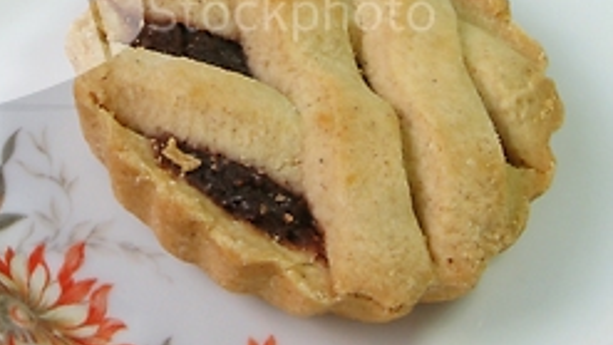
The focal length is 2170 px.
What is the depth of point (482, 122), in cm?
36.0
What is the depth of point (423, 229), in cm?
35.3
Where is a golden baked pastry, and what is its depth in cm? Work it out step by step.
Location: (316, 105)
Edges: (93, 1), (529, 199)
Apparent size = √((529 − 93)² + (199 − 1)²) = 479 px
Real size ≈ 8.0 cm
Depth = focal length × real size ÷ apparent size = 2170 × 8.0 ÷ 479 = 36.2 cm
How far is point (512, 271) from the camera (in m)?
0.368
